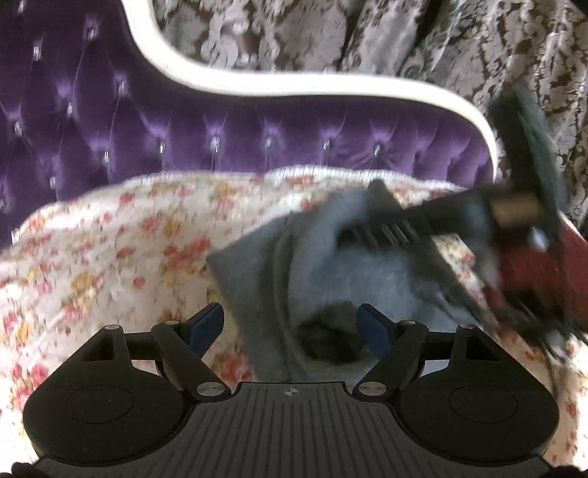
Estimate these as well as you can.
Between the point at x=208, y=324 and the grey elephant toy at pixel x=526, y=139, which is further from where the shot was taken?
Not in frame.
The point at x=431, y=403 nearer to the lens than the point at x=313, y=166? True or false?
True.
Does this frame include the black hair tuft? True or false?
False.
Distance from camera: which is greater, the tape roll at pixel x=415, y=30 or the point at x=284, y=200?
Not in frame.
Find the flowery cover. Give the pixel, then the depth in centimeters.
x=110, y=235, 26.8 cm
